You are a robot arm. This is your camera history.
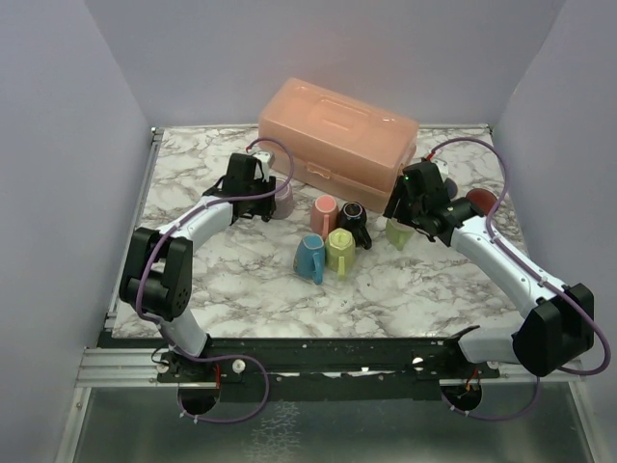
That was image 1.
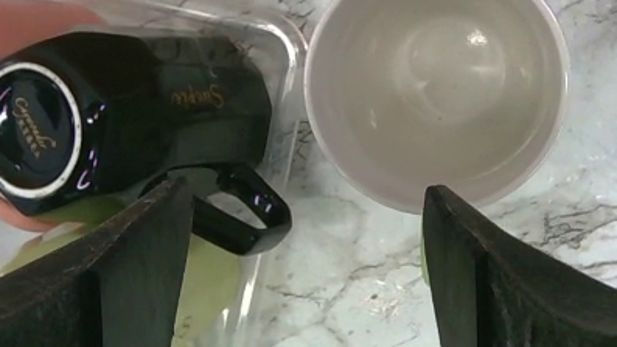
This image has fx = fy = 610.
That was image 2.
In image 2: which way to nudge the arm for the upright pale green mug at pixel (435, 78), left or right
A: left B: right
B
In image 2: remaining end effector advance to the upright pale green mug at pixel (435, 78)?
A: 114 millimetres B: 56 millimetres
A
